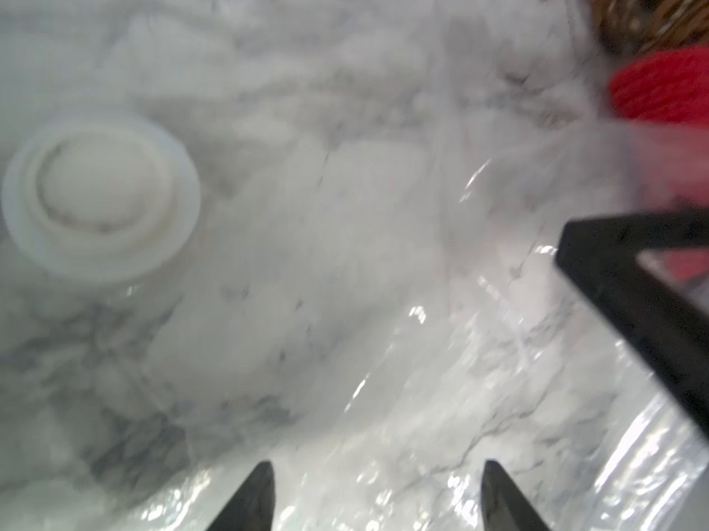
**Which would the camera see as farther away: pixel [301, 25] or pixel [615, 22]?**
Pixel [615, 22]

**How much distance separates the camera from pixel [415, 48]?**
Roughly 16.5 centimetres

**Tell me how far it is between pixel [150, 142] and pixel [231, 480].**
Roughly 10.7 centimetres

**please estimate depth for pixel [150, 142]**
Roughly 12.4 centimetres

